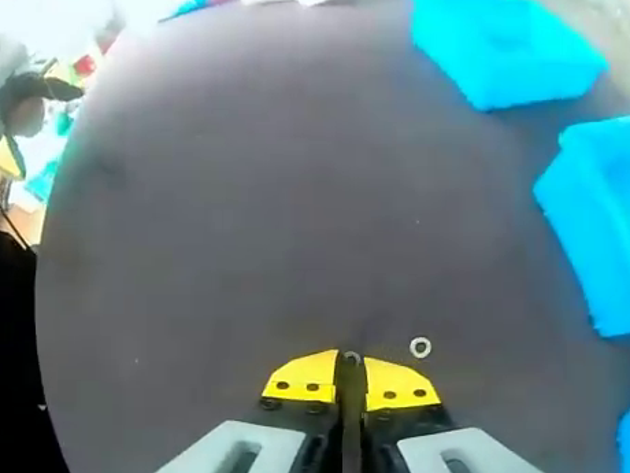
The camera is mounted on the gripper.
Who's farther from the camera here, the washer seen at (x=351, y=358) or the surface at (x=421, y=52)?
The surface at (x=421, y=52).

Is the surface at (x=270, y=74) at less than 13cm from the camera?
no

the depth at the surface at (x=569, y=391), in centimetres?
Close to 9.4cm.

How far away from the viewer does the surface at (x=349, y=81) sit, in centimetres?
Somewhere near 18.7cm.

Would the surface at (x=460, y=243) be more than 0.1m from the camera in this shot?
yes

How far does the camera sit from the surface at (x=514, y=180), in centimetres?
That's 14.4cm.

